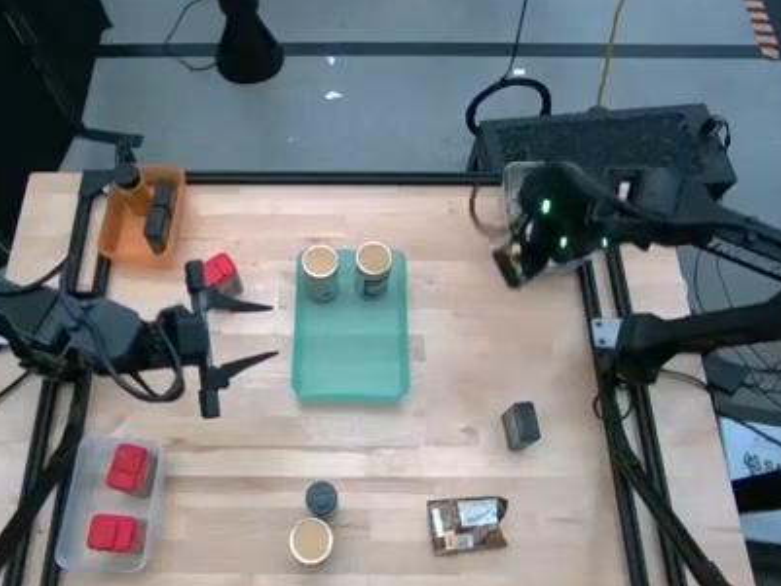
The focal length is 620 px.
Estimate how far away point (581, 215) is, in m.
0.690
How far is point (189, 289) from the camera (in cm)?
70.8
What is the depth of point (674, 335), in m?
0.854
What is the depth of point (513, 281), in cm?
77.8
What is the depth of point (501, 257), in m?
0.777
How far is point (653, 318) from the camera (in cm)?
90.1
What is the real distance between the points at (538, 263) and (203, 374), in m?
0.443
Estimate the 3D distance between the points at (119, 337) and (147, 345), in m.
0.077
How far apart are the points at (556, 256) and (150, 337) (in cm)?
50.6
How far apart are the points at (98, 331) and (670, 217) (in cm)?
58.5
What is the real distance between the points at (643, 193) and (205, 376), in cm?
51.8
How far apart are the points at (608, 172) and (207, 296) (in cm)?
47.7
